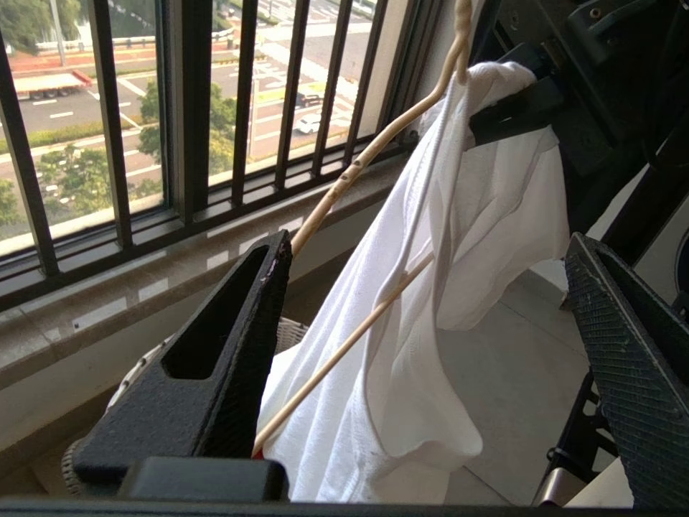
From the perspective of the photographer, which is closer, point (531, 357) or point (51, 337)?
point (51, 337)

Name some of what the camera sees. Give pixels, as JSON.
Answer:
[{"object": "laundry basket", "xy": [137, 373]}]

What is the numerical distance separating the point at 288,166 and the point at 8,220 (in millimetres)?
601

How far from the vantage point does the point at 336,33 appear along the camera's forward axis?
1.09 metres

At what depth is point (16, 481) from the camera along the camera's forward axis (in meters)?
0.91

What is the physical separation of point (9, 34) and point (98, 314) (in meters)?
0.46

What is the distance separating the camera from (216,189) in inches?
43.98

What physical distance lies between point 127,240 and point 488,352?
1.03 metres

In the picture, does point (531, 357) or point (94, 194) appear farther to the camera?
point (531, 357)

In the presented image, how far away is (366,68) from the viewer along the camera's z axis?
4.032ft

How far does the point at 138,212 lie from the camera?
40.39 inches

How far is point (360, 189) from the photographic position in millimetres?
1389

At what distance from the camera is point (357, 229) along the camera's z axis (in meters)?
1.45

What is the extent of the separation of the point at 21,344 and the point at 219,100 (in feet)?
1.89

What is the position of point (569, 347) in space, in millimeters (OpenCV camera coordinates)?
(753, 297, 1491)

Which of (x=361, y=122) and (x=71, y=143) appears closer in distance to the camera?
(x=71, y=143)

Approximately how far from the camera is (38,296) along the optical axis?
0.86m

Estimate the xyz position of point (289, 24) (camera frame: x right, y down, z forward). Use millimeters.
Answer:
(-114, -497, 1006)
